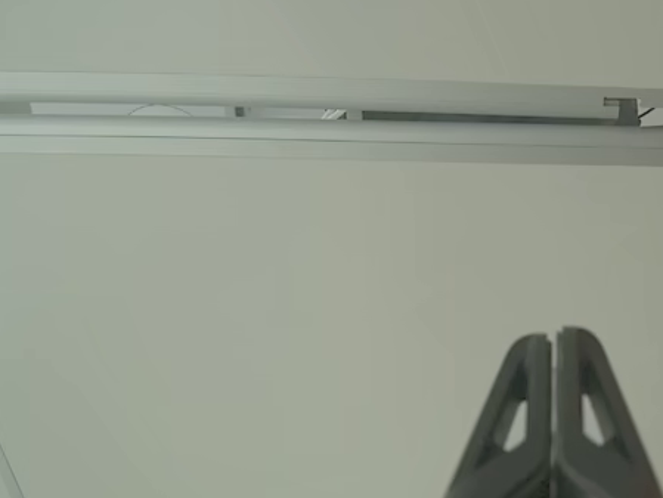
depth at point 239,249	0.892m
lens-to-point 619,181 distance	0.694m
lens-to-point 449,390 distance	0.878m
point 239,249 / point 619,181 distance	0.435m
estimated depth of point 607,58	0.652m
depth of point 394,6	0.713m
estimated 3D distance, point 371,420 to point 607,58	0.530m
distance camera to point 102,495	1.163m
